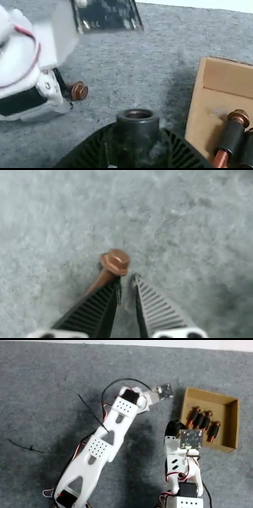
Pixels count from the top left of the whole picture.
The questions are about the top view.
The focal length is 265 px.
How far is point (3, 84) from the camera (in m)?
0.161
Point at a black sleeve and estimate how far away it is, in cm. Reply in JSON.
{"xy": [135, 155], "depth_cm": 10.4}
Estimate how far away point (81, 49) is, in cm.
32.3
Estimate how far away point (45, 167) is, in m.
0.203
